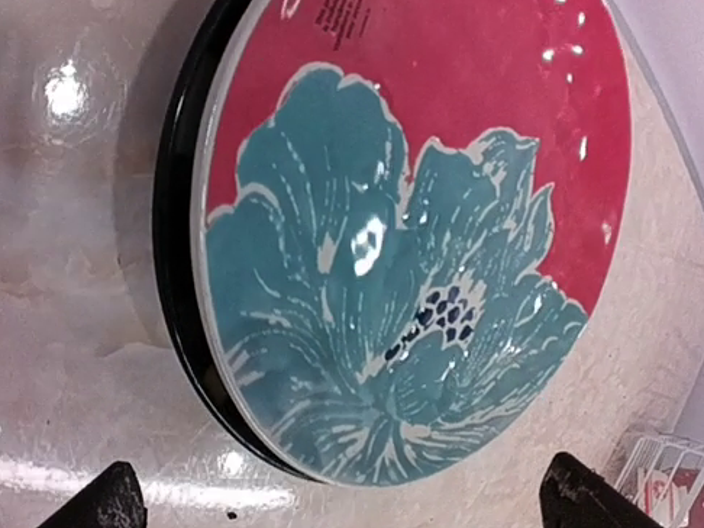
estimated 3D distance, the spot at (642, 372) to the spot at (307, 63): 51.7 centimeters.
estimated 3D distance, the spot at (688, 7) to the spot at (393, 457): 33.3 centimeters.
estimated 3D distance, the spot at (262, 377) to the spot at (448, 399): 9.6 centimeters.
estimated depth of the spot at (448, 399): 19.9 centimeters.
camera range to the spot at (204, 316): 11.1 centimeters.
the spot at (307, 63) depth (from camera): 11.8 centimeters.
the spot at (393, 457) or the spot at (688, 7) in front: The spot at (393, 457).
